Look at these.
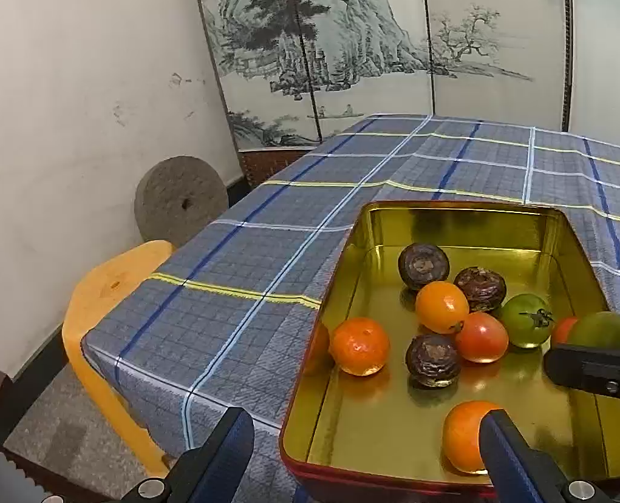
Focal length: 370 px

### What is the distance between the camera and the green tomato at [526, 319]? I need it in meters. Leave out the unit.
0.197

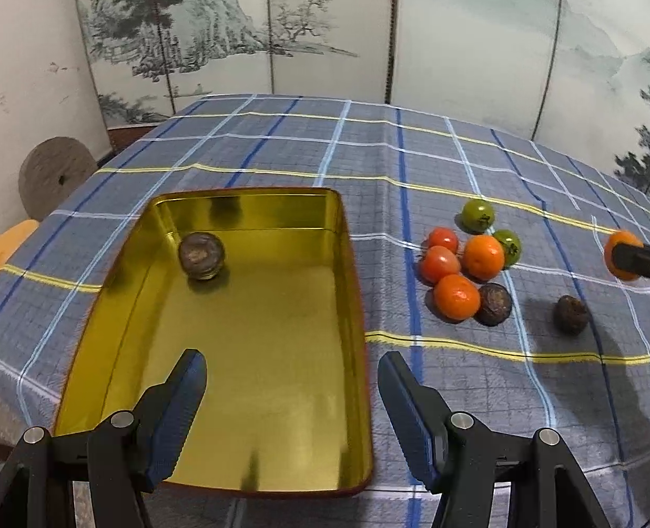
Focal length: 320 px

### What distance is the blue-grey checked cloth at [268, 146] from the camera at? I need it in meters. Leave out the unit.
0.440

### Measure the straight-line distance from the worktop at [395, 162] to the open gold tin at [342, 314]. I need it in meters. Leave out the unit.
0.265

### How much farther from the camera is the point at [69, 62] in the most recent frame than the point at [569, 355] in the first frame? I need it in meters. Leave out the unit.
0.873

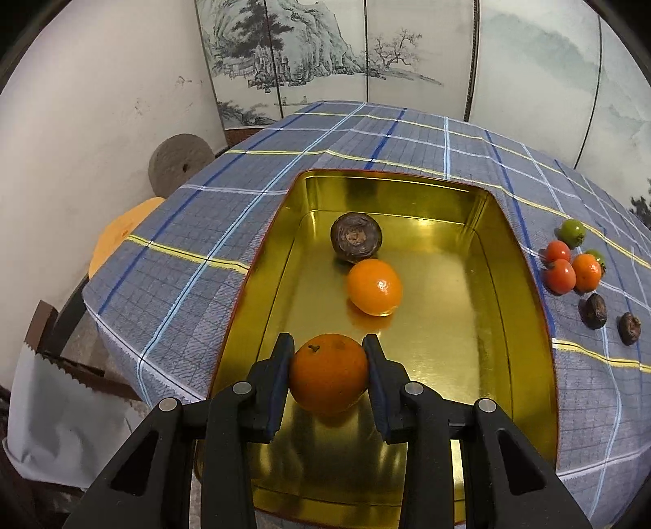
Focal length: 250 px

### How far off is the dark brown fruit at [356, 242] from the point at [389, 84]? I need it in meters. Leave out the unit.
1.025

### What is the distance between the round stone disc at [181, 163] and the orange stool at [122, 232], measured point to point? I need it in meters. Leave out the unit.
0.890

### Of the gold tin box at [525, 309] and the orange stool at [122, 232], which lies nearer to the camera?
gold tin box

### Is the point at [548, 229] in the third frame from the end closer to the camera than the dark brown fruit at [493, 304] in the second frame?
No.

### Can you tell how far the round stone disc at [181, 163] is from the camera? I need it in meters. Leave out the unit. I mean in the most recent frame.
1.185

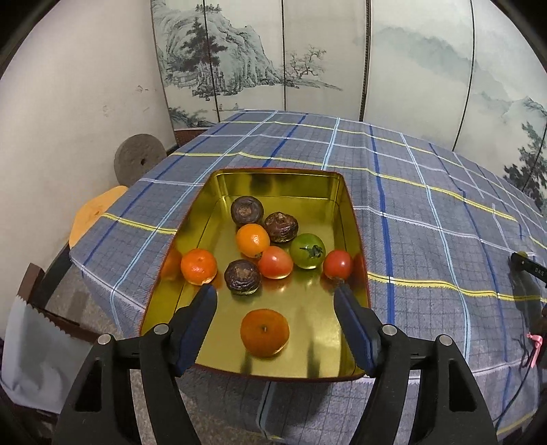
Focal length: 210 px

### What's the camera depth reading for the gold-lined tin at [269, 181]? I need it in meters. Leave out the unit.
0.278

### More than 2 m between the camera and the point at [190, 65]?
No.

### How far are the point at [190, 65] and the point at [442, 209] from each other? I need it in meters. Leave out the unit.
1.566

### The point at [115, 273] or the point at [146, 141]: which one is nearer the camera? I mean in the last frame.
point at [115, 273]

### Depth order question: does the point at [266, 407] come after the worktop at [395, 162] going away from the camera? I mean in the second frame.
No.

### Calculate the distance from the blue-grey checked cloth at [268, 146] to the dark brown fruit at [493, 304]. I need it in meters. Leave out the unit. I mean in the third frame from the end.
0.359

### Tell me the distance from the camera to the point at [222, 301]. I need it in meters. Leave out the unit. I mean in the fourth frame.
0.195

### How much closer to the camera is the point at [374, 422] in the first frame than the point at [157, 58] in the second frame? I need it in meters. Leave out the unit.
0.853

